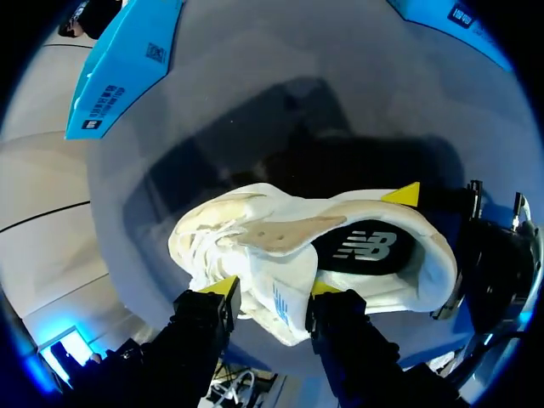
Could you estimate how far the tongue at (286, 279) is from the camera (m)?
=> 0.091
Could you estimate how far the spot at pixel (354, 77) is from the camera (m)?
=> 0.145
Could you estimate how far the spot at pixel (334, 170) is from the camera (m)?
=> 0.177
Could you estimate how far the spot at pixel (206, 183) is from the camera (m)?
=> 0.228
